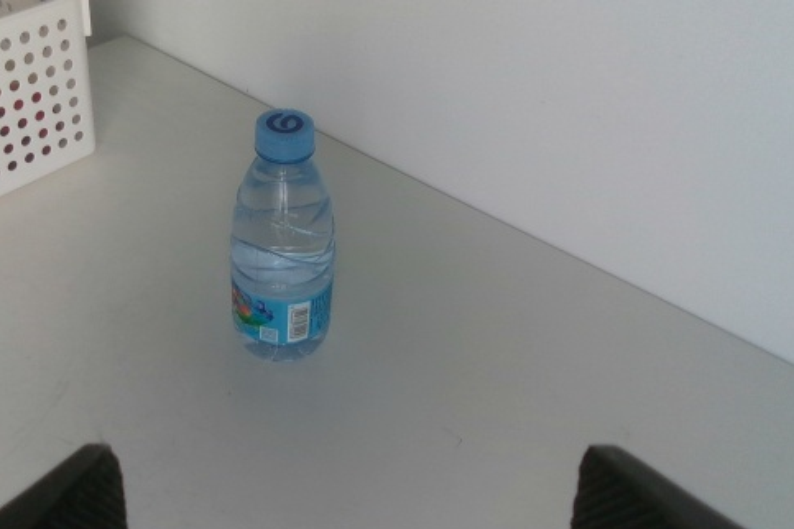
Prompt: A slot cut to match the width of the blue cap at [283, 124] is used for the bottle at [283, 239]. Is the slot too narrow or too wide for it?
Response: too narrow

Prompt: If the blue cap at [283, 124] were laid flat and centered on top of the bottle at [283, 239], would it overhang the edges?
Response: no

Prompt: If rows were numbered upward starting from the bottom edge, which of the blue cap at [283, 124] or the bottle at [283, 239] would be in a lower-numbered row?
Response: the bottle

